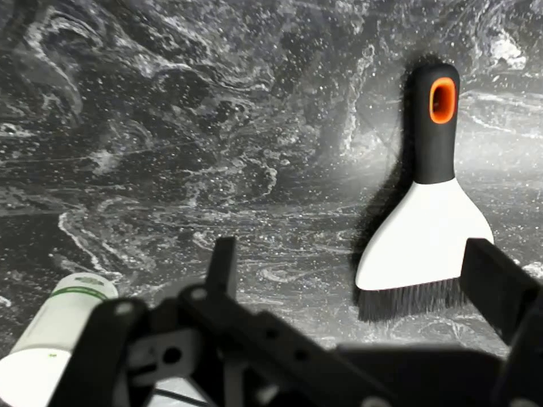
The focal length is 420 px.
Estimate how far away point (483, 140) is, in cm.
39.9
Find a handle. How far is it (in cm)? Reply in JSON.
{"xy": [436, 78], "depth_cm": 33.5}
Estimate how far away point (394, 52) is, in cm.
34.5
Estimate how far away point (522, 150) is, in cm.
40.9
